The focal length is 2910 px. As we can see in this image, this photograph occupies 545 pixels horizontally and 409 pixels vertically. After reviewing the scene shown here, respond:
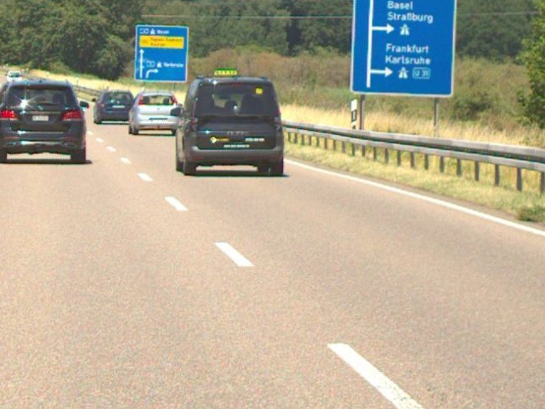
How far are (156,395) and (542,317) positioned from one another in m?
6.10

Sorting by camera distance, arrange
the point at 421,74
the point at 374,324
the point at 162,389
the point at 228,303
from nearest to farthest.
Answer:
1. the point at 162,389
2. the point at 374,324
3. the point at 228,303
4. the point at 421,74

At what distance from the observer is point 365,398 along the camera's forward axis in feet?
48.8

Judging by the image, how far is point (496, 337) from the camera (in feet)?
61.5

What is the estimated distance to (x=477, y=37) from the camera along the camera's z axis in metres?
71.8

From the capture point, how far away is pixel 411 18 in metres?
71.8

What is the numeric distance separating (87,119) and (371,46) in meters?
14.7

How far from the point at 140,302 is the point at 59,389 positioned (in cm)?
624

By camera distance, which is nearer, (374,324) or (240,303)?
(374,324)

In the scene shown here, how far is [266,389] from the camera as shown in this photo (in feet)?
50.0

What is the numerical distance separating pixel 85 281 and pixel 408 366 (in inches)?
286

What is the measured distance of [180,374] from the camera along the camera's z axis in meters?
16.1

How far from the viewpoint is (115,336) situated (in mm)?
18363

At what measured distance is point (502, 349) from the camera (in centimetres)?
1790

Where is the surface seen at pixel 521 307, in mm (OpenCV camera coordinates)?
(1805, 740, 21320)

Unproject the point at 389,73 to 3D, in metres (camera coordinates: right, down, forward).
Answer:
(2.88, -3.21, 71.89)

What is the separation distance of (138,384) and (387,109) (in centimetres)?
4904

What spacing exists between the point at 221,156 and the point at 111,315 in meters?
31.4

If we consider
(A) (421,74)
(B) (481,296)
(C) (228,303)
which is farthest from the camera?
(A) (421,74)

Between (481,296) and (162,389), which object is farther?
(481,296)

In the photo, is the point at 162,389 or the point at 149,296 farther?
the point at 149,296

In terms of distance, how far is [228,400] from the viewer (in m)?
14.7

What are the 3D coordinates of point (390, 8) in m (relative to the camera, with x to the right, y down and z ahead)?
(2.90, -4.79, 71.80)
